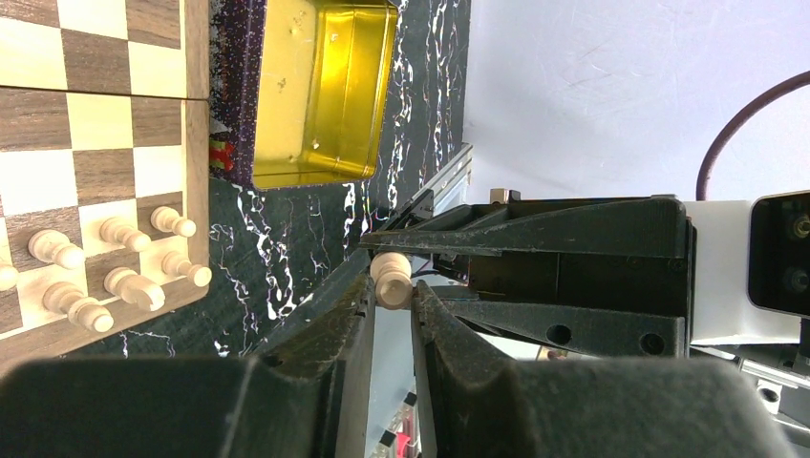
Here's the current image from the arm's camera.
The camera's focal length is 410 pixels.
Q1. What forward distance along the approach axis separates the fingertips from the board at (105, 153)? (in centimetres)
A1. 9.3 cm

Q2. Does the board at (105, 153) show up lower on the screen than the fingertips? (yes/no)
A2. No

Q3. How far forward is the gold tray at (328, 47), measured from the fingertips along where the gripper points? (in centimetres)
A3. 30.1 cm

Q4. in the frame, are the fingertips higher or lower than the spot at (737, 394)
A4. Higher

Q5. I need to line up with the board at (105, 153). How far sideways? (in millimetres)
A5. Left: 156 mm

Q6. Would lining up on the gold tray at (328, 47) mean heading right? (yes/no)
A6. No

